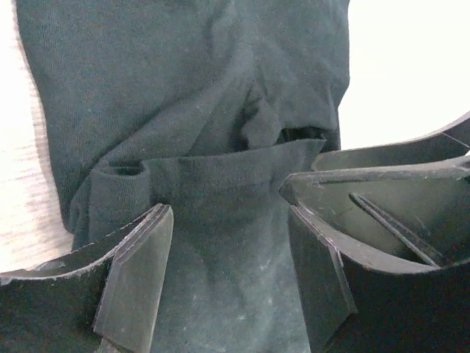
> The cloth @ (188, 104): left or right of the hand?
Left.
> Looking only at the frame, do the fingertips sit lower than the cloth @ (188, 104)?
Yes.
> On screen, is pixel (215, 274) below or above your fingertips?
Below.
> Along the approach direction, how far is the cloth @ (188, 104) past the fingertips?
1.7 in.
